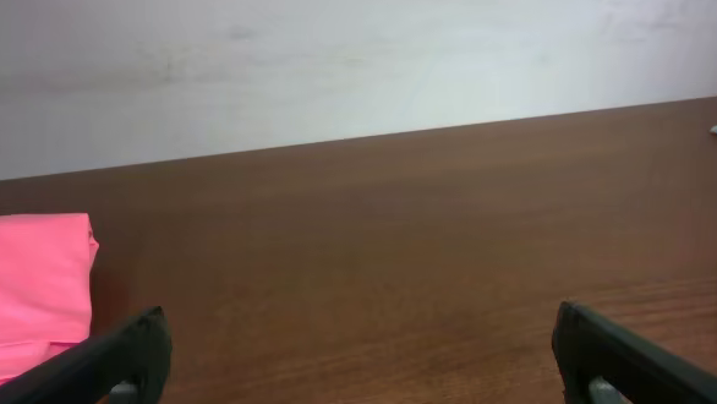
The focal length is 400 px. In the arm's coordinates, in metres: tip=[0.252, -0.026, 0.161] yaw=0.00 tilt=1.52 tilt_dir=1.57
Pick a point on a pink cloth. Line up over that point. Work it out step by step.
Pink cloth: at (33, 249)
Spot straight below the gripper: below the picture
Gap right in the picture: about -0.276 m
Gap up in the picture: about 0.188 m
Picture right, in the arm's axes = (cos(yaw), sin(yaw)) = (cos(0.00), sin(0.00)) = (1.000, 0.000)
Picture up, in the arm's axes = (-sin(yaw), cos(yaw)) = (0.000, 1.000)
Move = gap right * picture right + gap up * picture up = -0.276 * (1.000, 0.000) + 0.188 * (0.000, 1.000) = (-0.276, 0.188) m
Target = tip + move = (0.252, -0.026) + (-0.276, 0.188) = (-0.024, 0.162) m
Distance to move = sqrt((-0.276)^2 + 0.188^2) = 0.334 m
Lined up already (within 0.02 m)? 0.334 >= 0.02, so no
